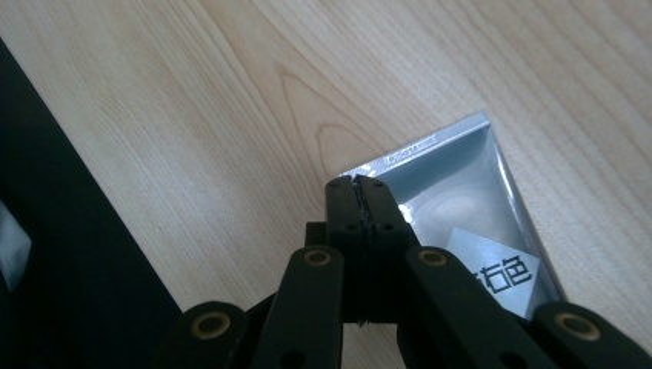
The surface at (109, 182) lies at roughly 0.155 m from the camera.
The surface at (188, 129) lies at roughly 0.148 m from the camera.
The surface at (314, 311) lies at roughly 0.056 m from the camera.
The surface at (620, 214) lies at roughly 0.123 m from the camera.
The silver pouch @ (469, 208) lies at roughly 0.130 m from the camera.
The surface at (192, 76) lies at roughly 0.148 m from the camera.
Measured from the camera, the surface at (122, 191) is 0.154 m away.
As the crow flies, the silver pouch @ (469, 208) to the surface at (122, 191) is 0.152 m.
